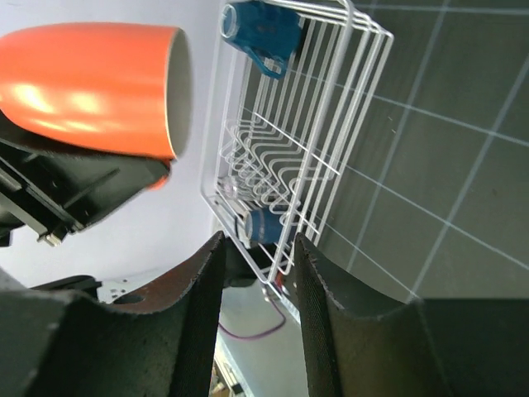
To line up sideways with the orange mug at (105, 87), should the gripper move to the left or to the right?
Left.
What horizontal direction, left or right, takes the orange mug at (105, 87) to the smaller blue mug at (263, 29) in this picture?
Right.
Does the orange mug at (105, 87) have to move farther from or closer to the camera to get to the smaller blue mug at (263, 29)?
Farther.
